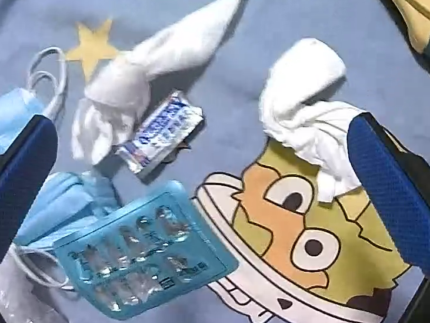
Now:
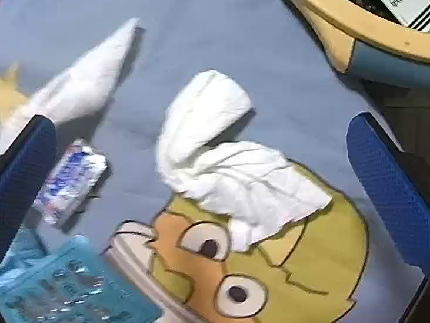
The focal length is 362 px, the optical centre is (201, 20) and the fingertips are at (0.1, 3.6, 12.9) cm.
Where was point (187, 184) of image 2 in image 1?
[286, 135]
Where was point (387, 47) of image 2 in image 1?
out of view
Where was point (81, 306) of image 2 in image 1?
[158, 256]
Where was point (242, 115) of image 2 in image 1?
[336, 79]
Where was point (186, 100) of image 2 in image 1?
[289, 61]
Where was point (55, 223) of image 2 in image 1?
[139, 172]
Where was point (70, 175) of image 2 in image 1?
[164, 124]
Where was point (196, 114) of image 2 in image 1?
[297, 74]
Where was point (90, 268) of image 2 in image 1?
[179, 214]
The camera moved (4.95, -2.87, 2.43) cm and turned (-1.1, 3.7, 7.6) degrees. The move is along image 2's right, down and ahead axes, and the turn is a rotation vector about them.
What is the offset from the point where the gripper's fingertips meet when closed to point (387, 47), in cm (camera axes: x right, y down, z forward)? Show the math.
Same point in image 1: out of view, so can't triangulate
Estimated depth ~ 15.9 cm
Right of the camera ~ 9.0 cm
Down from the camera ~ 1.3 cm
From the fingertips = (right, down, depth) - fingertips = (9.0, 1.3, 15.9) - (0.1, 3.6, 12.9) = (8.9, -2.3, 3.0) cm
Is that point where the fingertips would close? no
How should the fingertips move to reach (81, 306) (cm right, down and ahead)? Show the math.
Same point in image 1: (158, 256)
Lens distortion: too large to triangulate
Estimated depth ~ 14.7 cm
Right of the camera ~ -6.7 cm
Down from the camera ~ 16.0 cm
From the fingertips = (right, down, depth) - fingertips = (-6.7, 16.0, 14.7) - (0.1, 3.6, 12.9) = (-6.8, 12.4, 1.8) cm
Is that point where the fingertips would close? no
